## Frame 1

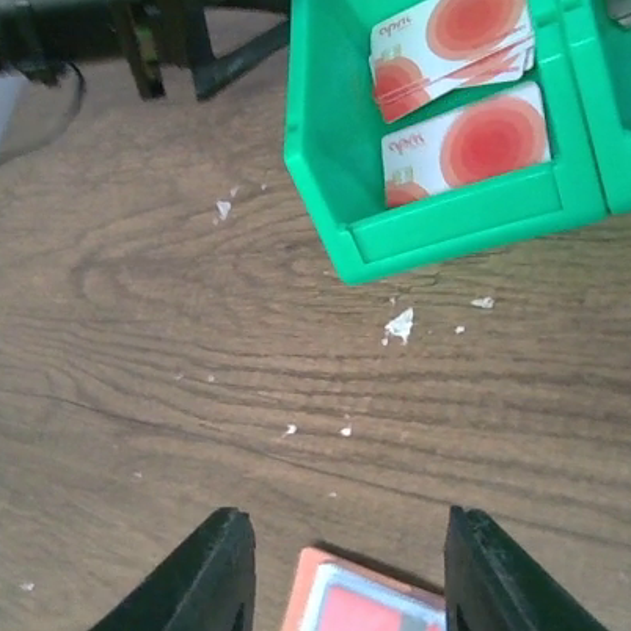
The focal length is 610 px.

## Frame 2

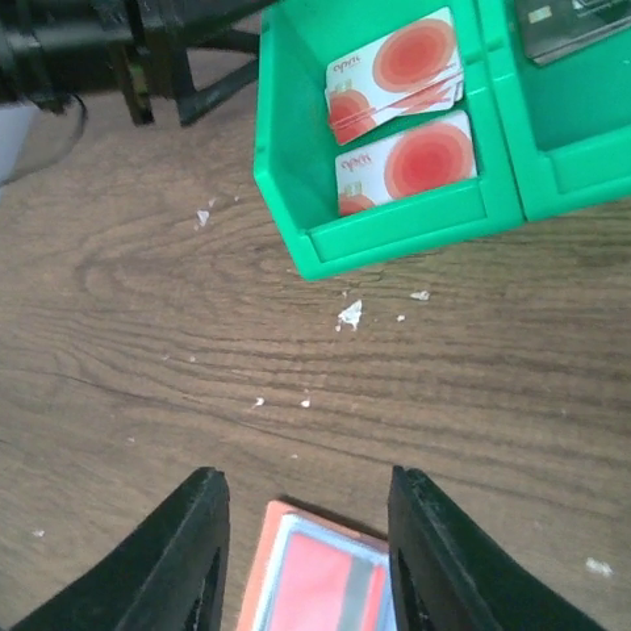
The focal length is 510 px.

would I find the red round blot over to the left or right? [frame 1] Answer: right
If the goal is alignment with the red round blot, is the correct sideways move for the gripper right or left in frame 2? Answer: right
